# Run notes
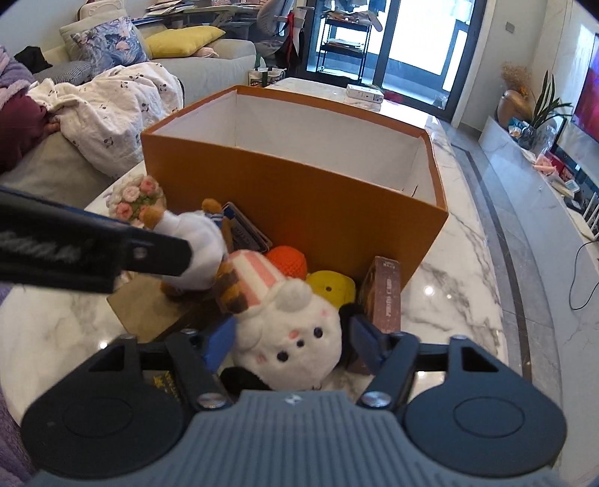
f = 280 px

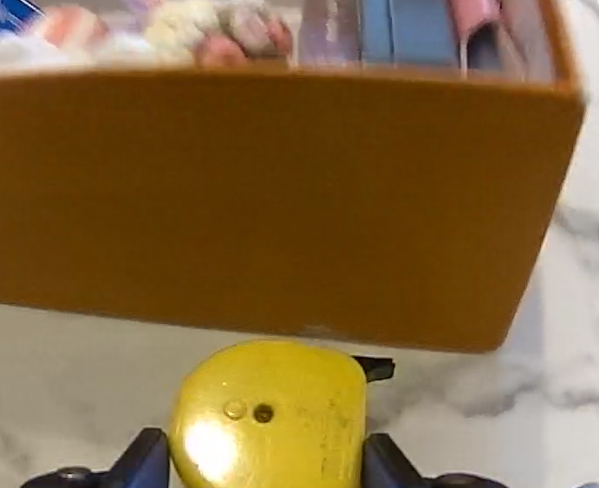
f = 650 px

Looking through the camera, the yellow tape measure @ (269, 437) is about 13.8 centimetres away.
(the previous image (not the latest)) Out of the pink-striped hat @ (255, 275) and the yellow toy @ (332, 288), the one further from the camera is the yellow toy.
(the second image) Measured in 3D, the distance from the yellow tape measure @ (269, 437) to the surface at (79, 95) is 9.7 centimetres.
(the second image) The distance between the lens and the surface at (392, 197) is 17.2 centimetres.
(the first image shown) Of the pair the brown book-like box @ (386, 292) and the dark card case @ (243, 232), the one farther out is the dark card case.
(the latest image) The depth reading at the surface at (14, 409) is 22.7 centimetres.
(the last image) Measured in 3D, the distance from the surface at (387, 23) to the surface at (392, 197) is 8.7 centimetres.
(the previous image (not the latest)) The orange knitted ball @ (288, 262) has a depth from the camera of 25.3 centimetres.
